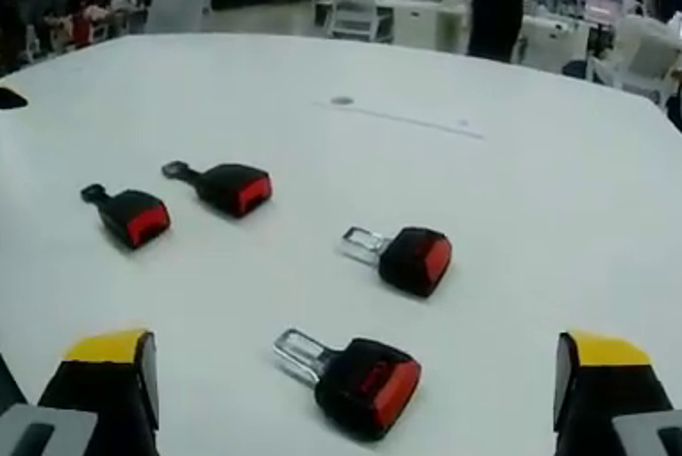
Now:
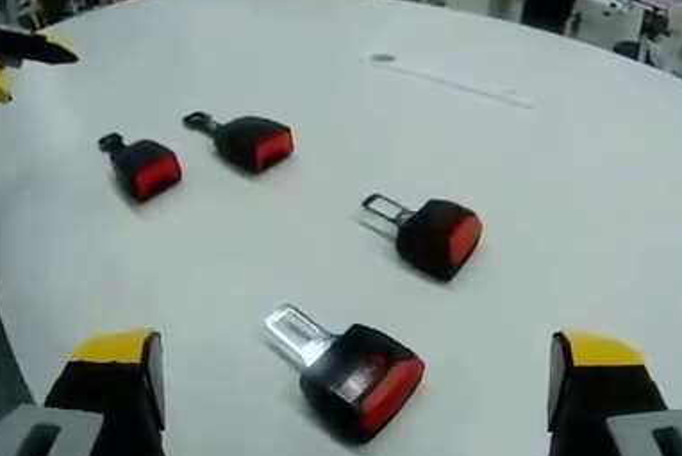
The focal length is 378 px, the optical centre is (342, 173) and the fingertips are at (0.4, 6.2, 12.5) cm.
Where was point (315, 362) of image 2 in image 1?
[324, 375]
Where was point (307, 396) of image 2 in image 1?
[321, 404]
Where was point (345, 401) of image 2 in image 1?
[358, 402]
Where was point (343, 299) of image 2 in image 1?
[338, 321]
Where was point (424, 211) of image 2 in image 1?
[400, 239]
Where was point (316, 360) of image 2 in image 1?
[325, 373]
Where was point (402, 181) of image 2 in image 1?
[375, 213]
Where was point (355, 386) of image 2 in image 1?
[365, 389]
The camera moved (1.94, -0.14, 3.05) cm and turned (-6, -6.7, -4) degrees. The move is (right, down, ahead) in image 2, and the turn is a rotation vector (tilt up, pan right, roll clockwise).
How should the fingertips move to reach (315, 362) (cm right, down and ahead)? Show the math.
Match in image 1: (324, 375)
Lens distortion: large, but it mostly cancels out here
Corrected for the turn = (324, 375) rotated by (6, 6.7, 4) degrees = (356, 326)
Disparity in x = 356 - 315 = 41 px
Pixels from centre = 356 - 342 = 14 px
Depth = (focal length * move right - pixels from centre * move ahead) / disparity = (378 * 1.94 - 14 * 3.05) / 41 = (733.32 - 42.7) / 41 = 690.62 / 41 = 16.8 cm
Right of the camera: about -1.3 cm
Down from the camera: about 9.2 cm
Offset = (right, down, depth) - fingertips = (-1.3, 9.2, 16.8) - (0.4, 6.2, 12.5) = (-1.7, 3.0, 4.3) cm
Would closing now pinch that exact spot? no
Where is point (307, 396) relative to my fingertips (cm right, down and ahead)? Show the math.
Match in image 1: (321, 404)
Lens distortion: large, but it mostly cancels out here
Corrected for the turn = (321, 404) rotated by (6, 6.7, 4) degrees = (351, 352)
Disparity in x = 351 - 307 = 44 px
Pixels from centre = 351 - 342 = 9 px
Depth = (focal length * move right - pixels from centre * move ahead) / disparity = (378 * 1.94 - 9 * 3.05) / 44 = (733.32 - 27.45) / 44 = 705.87 / 44 = 16.0 cm
Right of the camera: about -1.7 cm
Down from the camera: about 10.8 cm
Offset = (right, down, depth) - fingertips = (-1.7, 10.8, 16.0) - (0.4, 6.2, 12.5) = (-2.1, 4.6, 3.5) cm
Would closing now pinch that exact spot? no
